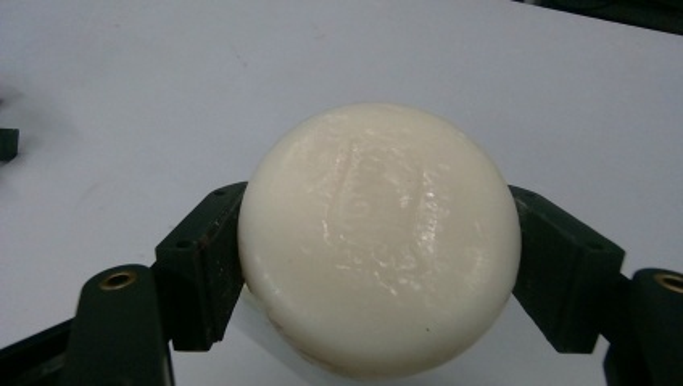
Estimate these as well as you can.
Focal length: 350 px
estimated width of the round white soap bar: 0.060 m
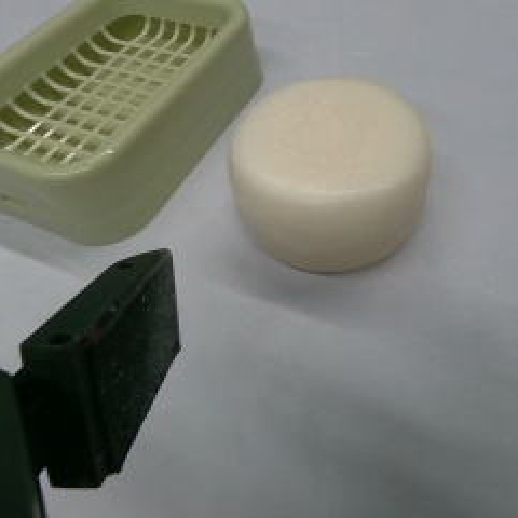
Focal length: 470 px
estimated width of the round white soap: 0.059 m
